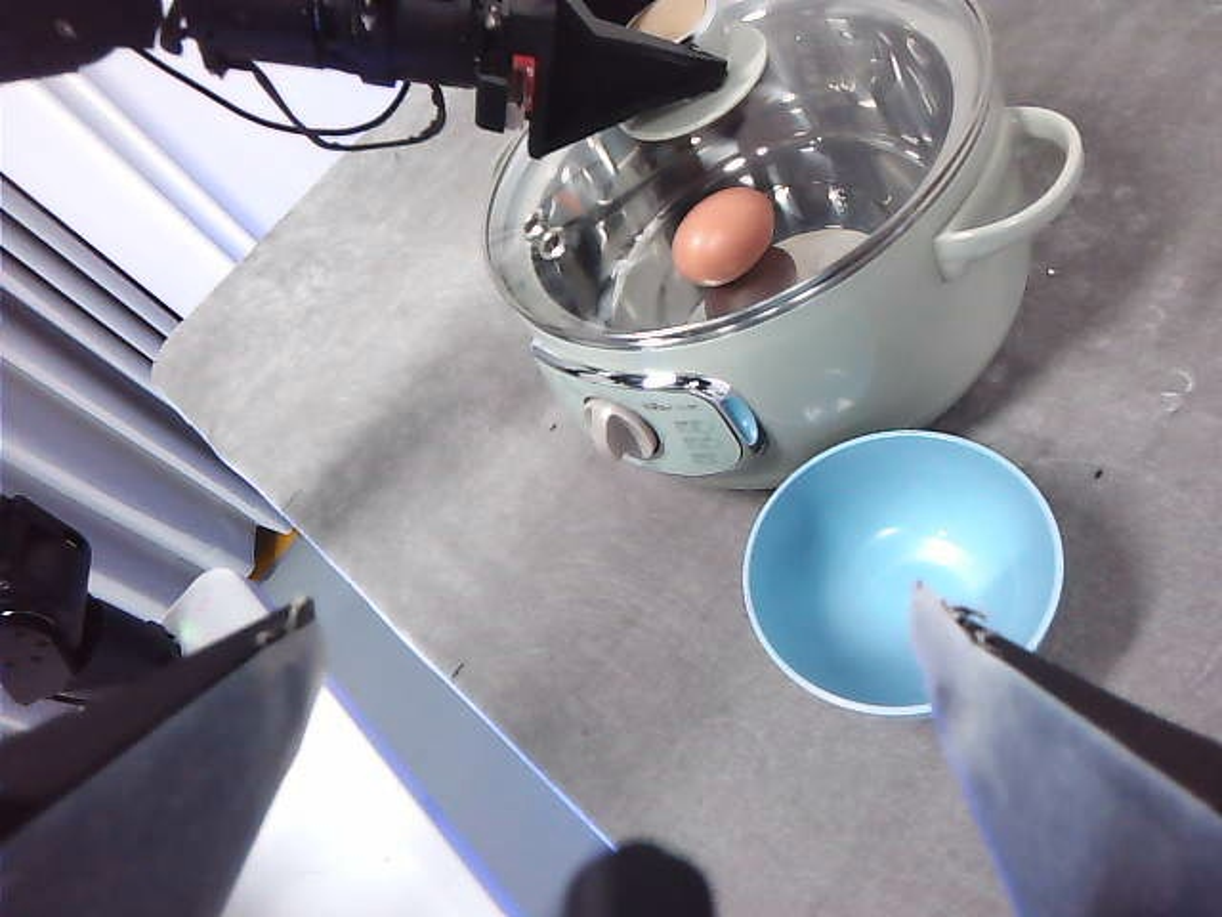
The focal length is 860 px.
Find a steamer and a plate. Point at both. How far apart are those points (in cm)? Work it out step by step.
Steamer: at (839, 383), depth ≈ 35.5 cm
Plate: at (776, 574), depth ≈ 37.8 cm
Offset in the image plane ≈ 8.5 cm
Depth offset = 37.8 - 35.5 = 2.3 cm
Distance = √(offset in the image plane² + depth offset²) = √(8.5² + 2.3²) = 8.8 cm
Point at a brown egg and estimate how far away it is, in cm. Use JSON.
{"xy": [724, 235], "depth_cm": 43.6}
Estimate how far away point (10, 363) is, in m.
1.333
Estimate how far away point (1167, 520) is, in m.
0.352
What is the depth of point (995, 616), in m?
0.340
